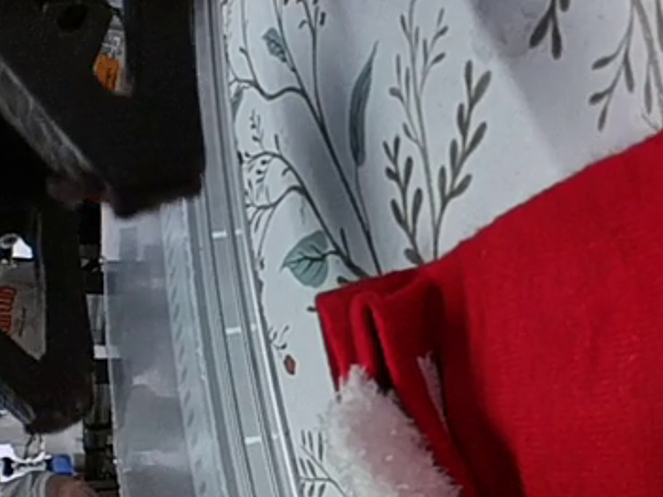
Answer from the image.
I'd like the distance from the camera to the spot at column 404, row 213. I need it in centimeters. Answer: about 12.9 centimeters
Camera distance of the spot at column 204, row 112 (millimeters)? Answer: about 295 millimeters
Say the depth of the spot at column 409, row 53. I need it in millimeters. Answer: about 130 millimeters
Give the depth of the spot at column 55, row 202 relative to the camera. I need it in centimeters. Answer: about 15.4 centimeters
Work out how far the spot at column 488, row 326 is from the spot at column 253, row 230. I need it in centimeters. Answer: about 13.6 centimeters
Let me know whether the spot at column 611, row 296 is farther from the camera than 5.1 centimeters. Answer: yes
